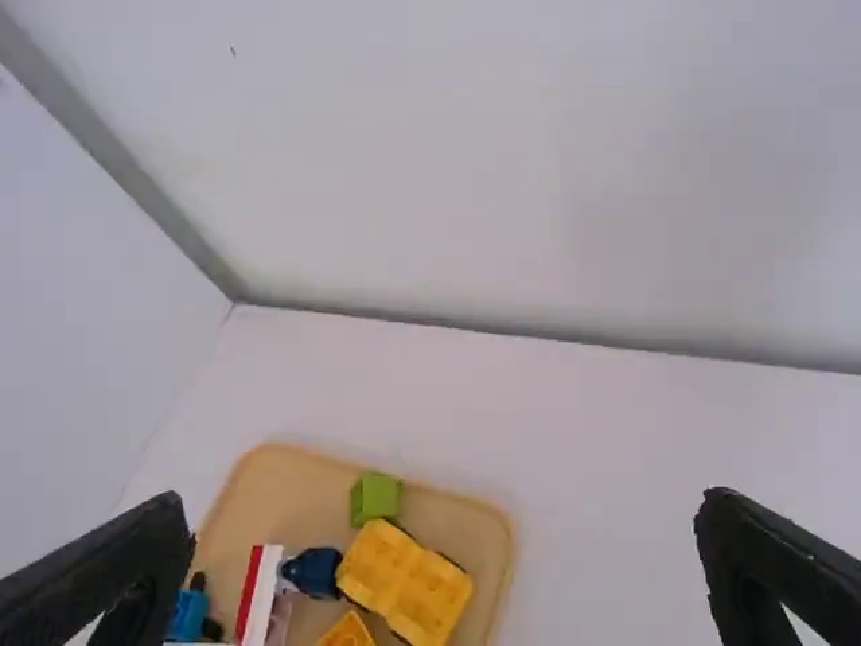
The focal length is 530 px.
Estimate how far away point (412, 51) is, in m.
0.317
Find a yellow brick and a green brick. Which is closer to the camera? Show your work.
Yellow brick: pixel (405, 583), depth ≈ 36.9 cm
Green brick: pixel (374, 499), depth ≈ 41.6 cm
Comparison: 36.9 < 41.6
Answer: yellow brick
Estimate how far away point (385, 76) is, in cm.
33.7
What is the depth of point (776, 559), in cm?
7.3
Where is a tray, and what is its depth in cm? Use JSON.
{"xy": [501, 540], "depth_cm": 38.9}
